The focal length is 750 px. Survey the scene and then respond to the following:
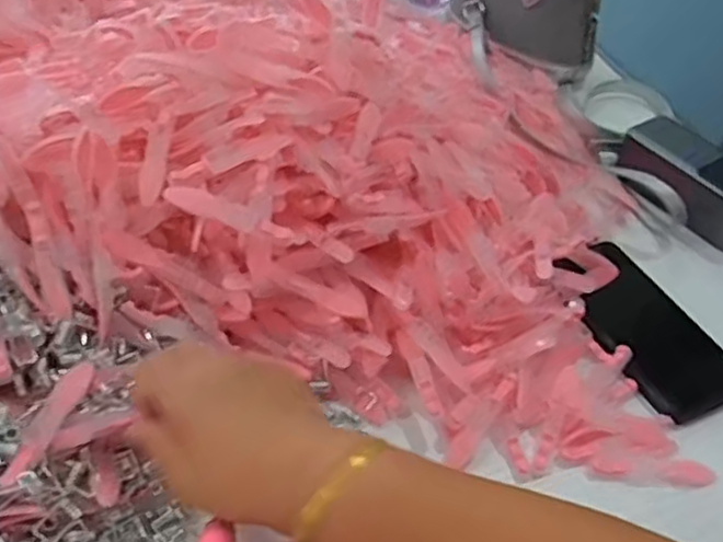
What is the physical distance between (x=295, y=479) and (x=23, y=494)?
0.141 metres

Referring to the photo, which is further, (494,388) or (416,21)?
(416,21)

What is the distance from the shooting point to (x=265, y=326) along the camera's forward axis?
0.495 meters

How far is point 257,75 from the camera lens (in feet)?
1.651

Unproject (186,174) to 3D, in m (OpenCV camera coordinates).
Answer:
(-0.106, -0.059, 0.461)

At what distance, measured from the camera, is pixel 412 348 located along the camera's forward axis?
48.1 centimetres

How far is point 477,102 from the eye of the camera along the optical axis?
2.139 ft

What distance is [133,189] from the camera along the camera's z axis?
18.54 inches

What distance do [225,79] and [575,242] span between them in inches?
10.70

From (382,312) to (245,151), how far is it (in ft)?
0.444

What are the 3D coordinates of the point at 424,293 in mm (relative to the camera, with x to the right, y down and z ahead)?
(41, 15, 484)

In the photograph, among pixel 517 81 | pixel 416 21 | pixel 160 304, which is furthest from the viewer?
pixel 416 21

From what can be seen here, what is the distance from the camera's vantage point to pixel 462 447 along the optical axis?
458mm

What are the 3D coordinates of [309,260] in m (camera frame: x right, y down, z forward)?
(-0.034, -0.007, 0.499)

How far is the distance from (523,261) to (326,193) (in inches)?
5.84

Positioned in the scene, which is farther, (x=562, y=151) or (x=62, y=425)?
(x=562, y=151)

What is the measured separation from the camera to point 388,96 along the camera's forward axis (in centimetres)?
53.2

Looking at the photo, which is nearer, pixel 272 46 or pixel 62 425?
pixel 62 425

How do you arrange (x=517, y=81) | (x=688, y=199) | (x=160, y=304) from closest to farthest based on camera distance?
1. (x=160, y=304)
2. (x=688, y=199)
3. (x=517, y=81)

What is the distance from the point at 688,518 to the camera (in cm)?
43.3

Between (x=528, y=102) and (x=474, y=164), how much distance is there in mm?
178

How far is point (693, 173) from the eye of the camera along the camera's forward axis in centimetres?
61.6

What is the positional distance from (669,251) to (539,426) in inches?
9.41
